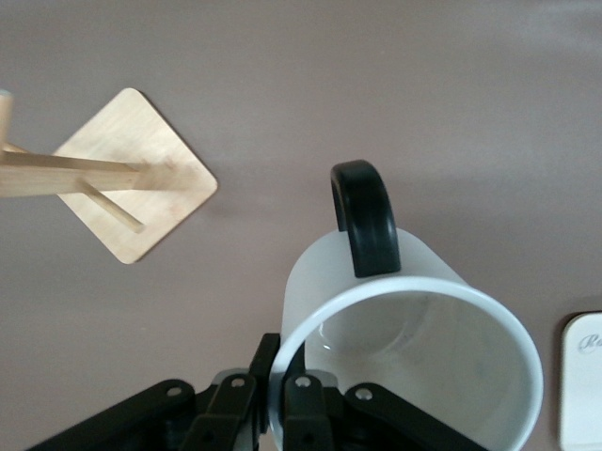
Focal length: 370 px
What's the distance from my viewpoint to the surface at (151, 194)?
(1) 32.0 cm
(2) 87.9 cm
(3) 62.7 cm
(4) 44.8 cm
4
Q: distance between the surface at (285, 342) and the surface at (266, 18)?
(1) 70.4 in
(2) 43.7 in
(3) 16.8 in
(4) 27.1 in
3
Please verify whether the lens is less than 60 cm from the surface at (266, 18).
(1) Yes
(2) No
1
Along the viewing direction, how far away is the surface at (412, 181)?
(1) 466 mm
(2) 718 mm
1
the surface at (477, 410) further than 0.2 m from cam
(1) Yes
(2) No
2
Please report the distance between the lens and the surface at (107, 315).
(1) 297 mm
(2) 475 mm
2
